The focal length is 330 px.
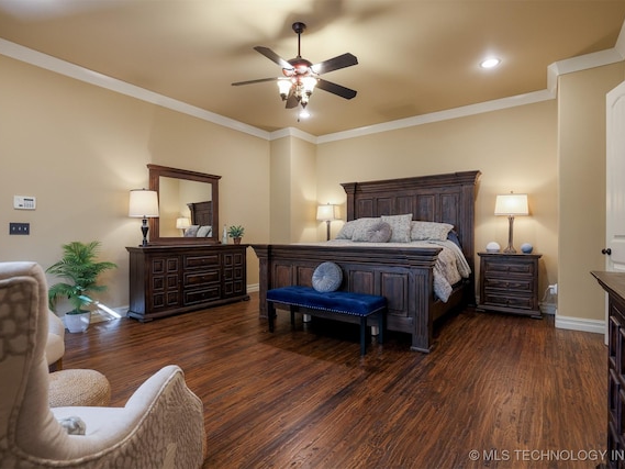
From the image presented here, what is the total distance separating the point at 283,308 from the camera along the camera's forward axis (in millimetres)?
3481

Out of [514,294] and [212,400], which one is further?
[514,294]

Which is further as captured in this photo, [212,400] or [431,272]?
[431,272]

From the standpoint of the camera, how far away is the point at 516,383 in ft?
7.14

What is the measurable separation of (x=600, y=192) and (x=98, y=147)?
547 centimetres

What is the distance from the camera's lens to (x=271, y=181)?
19.8 ft

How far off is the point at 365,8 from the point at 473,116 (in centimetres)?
279

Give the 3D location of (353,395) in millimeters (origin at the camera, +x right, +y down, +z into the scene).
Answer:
(259, 1020, 2058)

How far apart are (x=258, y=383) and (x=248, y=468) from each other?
2.59 feet

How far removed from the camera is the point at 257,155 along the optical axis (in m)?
5.83

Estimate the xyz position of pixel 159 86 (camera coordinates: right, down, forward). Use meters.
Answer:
(-1.90, -1.85, 4.11)

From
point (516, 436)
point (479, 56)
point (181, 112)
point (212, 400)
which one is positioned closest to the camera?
point (516, 436)

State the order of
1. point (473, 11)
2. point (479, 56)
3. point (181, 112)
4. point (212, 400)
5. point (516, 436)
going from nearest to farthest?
1. point (516, 436)
2. point (212, 400)
3. point (473, 11)
4. point (479, 56)
5. point (181, 112)

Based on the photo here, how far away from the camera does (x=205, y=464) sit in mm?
1488

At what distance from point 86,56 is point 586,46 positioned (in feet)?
16.4

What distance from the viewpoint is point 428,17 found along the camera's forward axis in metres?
2.71

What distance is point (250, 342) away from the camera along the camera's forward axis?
3.08 meters

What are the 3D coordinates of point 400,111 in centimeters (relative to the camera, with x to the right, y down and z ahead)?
(133, -185, 489)

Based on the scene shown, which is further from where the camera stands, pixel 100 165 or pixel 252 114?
pixel 252 114

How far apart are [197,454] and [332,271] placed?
207 cm

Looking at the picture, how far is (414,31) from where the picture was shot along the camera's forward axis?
9.54ft

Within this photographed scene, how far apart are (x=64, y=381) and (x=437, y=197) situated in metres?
4.62

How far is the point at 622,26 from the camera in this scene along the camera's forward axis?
2803 millimetres
